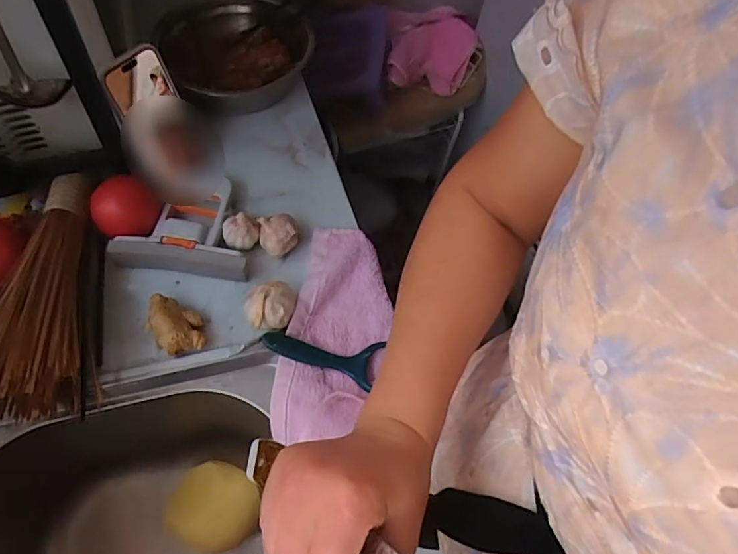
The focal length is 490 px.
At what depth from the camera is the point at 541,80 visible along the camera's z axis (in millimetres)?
246

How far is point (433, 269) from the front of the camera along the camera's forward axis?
1.093ft

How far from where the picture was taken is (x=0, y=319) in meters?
0.388

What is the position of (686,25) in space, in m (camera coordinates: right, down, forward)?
(0.091, -0.072, 0.159)

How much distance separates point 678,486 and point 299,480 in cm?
15.9

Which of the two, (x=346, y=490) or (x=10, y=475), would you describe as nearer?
(x=346, y=490)

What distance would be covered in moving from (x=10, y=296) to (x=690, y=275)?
47.6 centimetres

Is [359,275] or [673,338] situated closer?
[673,338]

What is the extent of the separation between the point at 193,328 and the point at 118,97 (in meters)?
0.244

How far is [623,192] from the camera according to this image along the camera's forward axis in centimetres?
15.8

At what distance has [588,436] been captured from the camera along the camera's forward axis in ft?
0.569

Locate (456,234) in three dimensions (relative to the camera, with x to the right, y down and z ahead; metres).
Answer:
(0.056, -0.027, 0.336)

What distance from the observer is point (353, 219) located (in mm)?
583

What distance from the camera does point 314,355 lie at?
0.475 meters

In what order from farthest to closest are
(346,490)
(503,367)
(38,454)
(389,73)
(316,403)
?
(389,73)
(38,454)
(316,403)
(503,367)
(346,490)

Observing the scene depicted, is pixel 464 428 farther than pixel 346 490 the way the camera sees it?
Yes

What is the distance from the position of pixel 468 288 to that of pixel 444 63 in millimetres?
970

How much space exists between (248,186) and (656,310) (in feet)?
1.647

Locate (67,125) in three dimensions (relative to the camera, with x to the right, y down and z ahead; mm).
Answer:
(-320, -161, 498)

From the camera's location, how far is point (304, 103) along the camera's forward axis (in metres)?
0.651

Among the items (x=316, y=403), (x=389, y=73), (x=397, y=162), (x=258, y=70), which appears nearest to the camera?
(x=316, y=403)

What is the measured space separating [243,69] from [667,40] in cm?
56.1

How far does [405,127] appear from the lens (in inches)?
45.52
